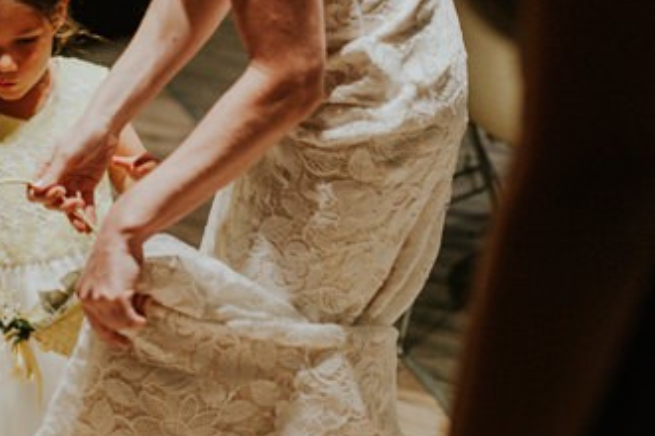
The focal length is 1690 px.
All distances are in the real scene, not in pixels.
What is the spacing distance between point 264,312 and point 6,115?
742 mm

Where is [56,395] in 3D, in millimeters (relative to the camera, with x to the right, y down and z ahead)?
(-357, 235, 2231)

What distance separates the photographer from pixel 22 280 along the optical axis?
2620mm

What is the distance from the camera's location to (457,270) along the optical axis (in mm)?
4602

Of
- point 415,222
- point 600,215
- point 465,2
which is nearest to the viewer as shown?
point 600,215

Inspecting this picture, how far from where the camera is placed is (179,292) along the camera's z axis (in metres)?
2.06

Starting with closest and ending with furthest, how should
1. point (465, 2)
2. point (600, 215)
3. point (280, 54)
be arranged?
point (600, 215)
point (465, 2)
point (280, 54)

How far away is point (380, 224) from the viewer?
2165 millimetres

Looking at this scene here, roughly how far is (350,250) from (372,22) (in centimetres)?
29

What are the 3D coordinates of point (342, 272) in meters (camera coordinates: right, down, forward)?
(0.02, 0.07, 2.16)

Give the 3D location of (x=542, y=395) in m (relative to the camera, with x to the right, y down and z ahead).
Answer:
(0.10, 0.09, 0.84)

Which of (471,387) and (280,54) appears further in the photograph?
(280,54)

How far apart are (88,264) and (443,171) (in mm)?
490

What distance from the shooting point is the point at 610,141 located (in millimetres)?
811

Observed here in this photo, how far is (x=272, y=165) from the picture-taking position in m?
2.16

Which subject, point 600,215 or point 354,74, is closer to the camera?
point 600,215

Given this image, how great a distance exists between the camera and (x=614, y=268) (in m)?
0.83

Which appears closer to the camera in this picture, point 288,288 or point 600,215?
point 600,215

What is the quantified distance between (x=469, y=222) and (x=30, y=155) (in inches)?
98.3

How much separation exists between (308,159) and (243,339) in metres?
0.24

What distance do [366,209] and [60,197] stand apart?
0.45m

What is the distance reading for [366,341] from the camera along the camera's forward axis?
221cm

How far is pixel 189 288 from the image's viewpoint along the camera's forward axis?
207 centimetres
